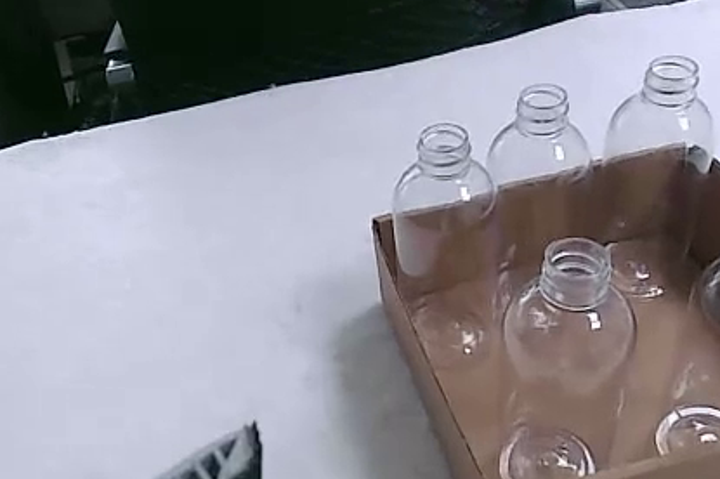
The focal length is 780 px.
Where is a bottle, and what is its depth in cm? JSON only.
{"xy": [663, 120], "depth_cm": 31.0}
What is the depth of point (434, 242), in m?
0.305
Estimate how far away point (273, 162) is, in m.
0.475
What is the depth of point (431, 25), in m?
0.763
